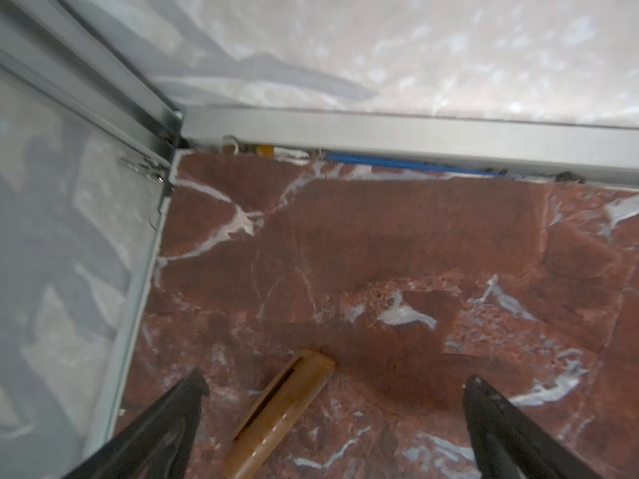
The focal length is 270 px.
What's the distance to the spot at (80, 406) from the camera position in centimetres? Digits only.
18.2

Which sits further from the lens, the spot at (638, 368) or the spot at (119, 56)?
spot at (119, 56)

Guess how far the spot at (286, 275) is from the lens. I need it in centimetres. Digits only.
13.2

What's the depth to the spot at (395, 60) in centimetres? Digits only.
12.1

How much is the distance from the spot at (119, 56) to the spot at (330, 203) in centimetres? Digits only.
13.5

